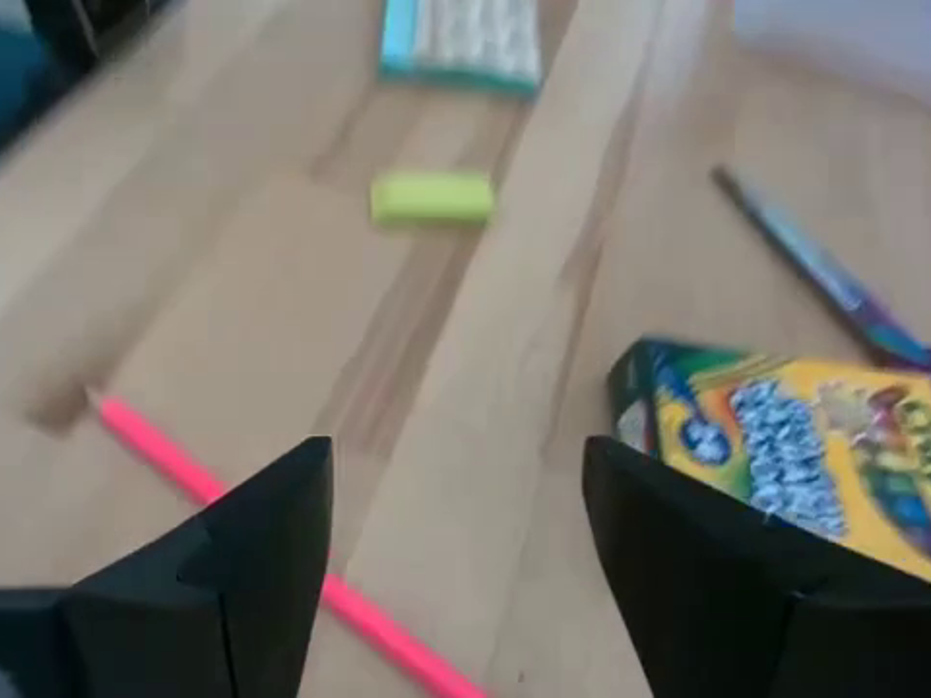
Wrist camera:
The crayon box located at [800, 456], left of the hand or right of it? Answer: right
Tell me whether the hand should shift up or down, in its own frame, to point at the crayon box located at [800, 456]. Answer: down
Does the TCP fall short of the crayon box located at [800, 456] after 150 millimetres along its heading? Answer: no
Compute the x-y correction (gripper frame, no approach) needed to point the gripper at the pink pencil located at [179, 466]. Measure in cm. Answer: 7.6 centimetres to the left, then 4.3 centimetres down
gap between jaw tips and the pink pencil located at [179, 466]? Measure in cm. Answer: 11.2 centimetres
